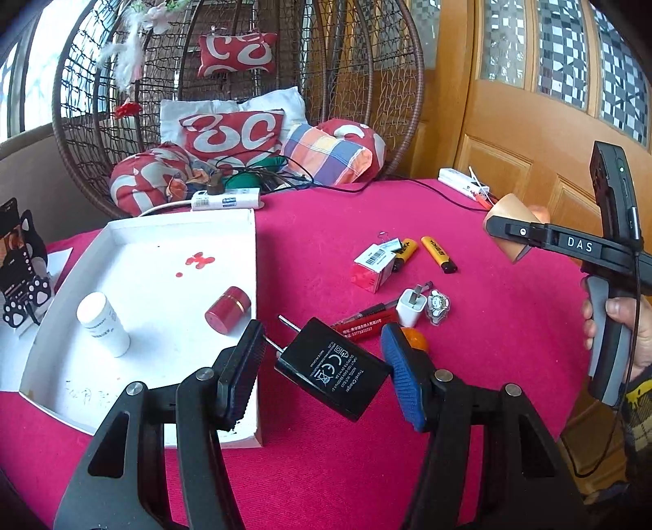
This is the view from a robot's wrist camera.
[request] In a horizontally flipped copy of this image, which side of the red cap seen at (227, 309) would the white plug be on, right or left?
[reply] left
[request] Picture this frame reflected across its horizontal center line. On which side of the white power strip, left or right, does the black travel charger land?
[reply] right
[request] Suppose a sound pulse were emitted from the camera. Which would it hit sooner, the red cap seen at (227, 309) or the white power strip?
[reply] the red cap
[request] If tape were laid horizontally from the left edge of the picture, which would it reach using less tape, the white power strip or the white plug?
[reply] the white power strip
[request] To hold on to the white tray seen at (162, 261) for as long as possible while panning, which way should the camera go, left or right?
[reply] left
[request] Which half of the photo should I crop off to keep the part of the white tray seen at (162, 261), right or left?
[reply] right
